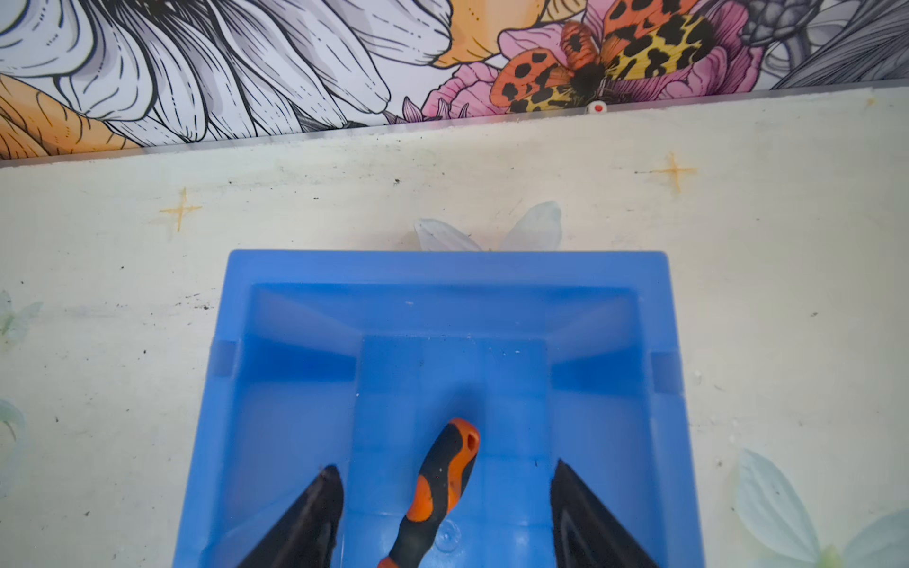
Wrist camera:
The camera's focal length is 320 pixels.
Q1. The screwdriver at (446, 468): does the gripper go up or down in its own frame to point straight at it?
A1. down

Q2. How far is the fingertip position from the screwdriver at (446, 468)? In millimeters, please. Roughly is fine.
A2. 78

